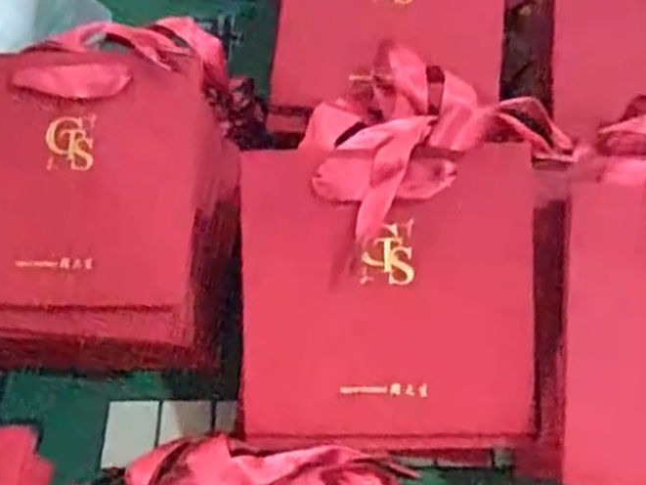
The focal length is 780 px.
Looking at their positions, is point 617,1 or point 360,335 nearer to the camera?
point 360,335

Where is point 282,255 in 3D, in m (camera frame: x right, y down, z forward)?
(-0.020, 0.006, 0.381)

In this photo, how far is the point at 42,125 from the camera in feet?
1.350

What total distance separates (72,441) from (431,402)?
0.209m

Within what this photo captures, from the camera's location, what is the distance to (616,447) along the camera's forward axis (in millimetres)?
355

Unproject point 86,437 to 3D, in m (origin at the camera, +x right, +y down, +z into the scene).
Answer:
(-0.135, 0.112, 0.442)

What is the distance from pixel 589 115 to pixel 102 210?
29.3 cm

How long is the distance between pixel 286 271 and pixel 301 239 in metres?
0.017

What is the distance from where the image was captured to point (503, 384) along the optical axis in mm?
376

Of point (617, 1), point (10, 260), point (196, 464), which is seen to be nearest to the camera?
point (196, 464)

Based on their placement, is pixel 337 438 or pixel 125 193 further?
pixel 125 193

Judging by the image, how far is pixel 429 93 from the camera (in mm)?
437

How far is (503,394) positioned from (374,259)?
3.50 inches

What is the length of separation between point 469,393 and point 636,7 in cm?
26.8

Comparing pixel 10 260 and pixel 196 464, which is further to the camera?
pixel 10 260

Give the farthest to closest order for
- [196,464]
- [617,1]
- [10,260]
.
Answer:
[617,1]
[10,260]
[196,464]

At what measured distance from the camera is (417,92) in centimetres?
43.9

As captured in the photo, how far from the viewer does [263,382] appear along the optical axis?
15.06 inches

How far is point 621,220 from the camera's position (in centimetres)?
36.9

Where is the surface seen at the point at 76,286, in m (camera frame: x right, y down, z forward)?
(-0.135, 0.024, 0.425)

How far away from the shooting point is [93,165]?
0.417 m

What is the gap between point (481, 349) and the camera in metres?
0.378

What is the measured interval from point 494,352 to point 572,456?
0.058 m
